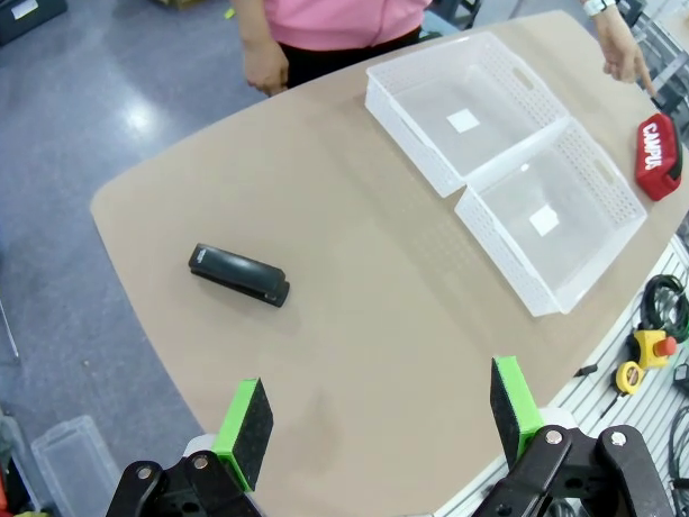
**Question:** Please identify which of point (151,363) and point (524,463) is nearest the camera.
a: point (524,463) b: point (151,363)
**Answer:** a

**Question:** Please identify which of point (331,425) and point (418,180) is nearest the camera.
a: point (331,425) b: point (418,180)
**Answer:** a

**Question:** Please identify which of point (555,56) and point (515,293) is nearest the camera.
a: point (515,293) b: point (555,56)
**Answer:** a

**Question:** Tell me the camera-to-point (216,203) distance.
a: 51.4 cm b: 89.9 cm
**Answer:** a

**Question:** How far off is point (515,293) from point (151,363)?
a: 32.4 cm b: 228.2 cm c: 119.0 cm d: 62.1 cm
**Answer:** c

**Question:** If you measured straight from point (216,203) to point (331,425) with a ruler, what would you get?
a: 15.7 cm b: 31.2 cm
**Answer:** b

